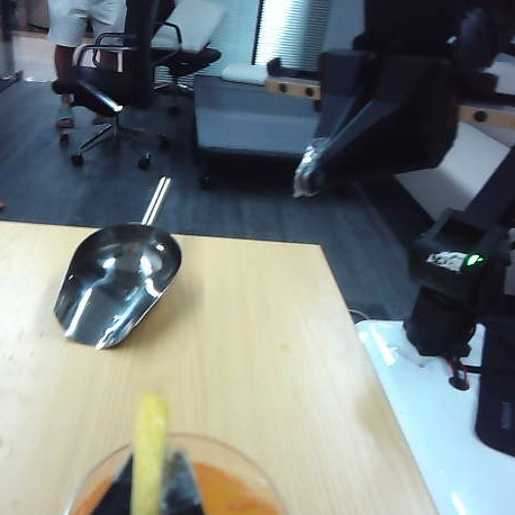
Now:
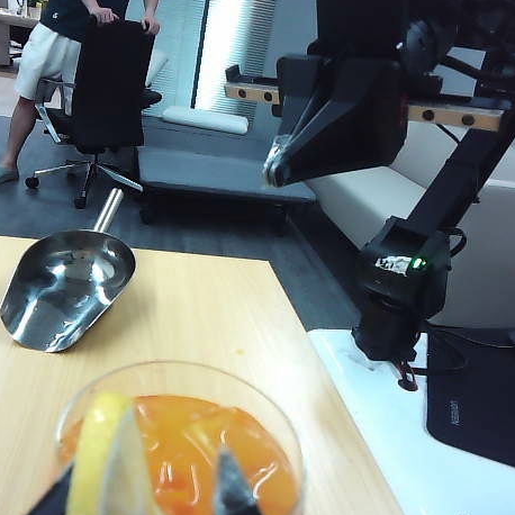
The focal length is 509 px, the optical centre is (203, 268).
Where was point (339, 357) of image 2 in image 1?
[387, 352]
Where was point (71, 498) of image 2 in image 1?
on the gripper
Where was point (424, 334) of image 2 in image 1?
[481, 327]
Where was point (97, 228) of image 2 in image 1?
[145, 220]
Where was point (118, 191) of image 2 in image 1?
[167, 180]
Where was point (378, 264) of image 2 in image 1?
[430, 260]
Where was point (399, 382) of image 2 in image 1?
[450, 380]
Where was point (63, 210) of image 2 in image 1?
[124, 179]
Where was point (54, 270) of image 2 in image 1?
[105, 263]
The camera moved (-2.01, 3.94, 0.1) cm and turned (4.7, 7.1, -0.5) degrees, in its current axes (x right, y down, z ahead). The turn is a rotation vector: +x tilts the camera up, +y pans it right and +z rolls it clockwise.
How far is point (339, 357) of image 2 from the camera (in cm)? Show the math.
Match in image 1: (387, 352)
Lens distortion: small
With the camera's turn undone = (387, 352) rotated by (-4.7, -7.1, 0.5) degrees = (320, 393)
Shift in y = 393 − 357 = 36 px
Pixels from centre = 393 − 268 = 125 px
Depth = (focal length × move down − pixels from centre × move ahead) / shift = (509 × 3.94 − 125 × 0.1) / 36 = (2005.46 − 12.5) / 36 = 1992.96 / 36 = 55.4 cm
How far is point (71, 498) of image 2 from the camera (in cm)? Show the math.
Match in image 1: it moves with the camera, so can't triangulate
Depth ≈ 8.2 cm
